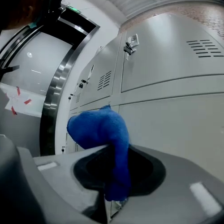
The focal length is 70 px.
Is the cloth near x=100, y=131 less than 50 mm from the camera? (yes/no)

no

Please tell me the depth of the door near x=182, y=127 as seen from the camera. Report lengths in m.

The door near x=182, y=127 sits about 0.063 m away.

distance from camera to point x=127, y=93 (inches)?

Approximately 5.7 in.

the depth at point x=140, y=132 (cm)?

The depth is 10.8 cm.

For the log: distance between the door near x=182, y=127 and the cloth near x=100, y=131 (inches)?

roughly 4.8 in

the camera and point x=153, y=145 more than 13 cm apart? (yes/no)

no

